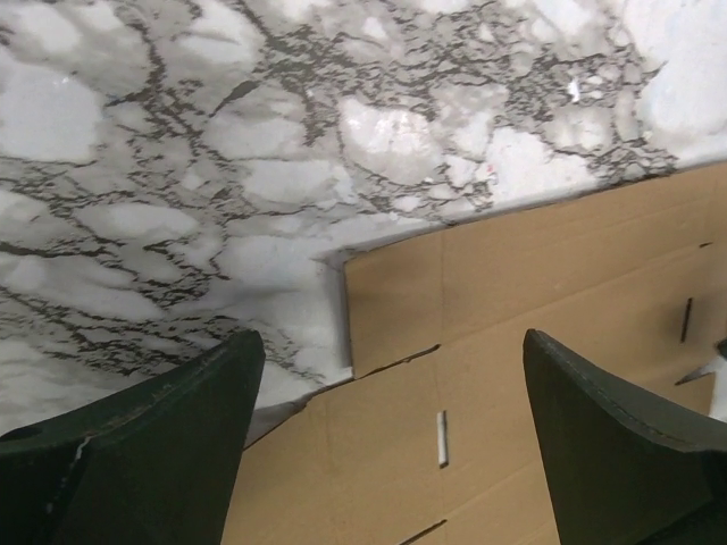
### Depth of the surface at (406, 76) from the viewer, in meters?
0.153 m.

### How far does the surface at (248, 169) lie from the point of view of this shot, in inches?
5.6 in.

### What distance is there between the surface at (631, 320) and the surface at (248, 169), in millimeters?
209 mm.

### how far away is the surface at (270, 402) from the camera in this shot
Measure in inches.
6.5 in.

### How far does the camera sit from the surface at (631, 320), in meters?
0.246 m.

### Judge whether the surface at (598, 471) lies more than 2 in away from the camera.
Yes.

